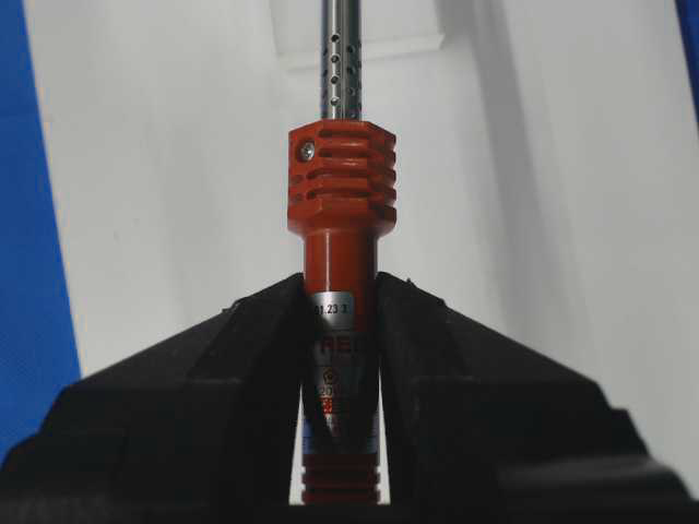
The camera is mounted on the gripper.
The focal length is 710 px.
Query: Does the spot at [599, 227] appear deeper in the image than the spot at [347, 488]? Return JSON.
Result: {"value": true}
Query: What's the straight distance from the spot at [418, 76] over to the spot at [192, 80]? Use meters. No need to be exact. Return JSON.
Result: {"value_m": 0.08}
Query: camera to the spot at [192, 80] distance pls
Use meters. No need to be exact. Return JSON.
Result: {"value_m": 0.24}
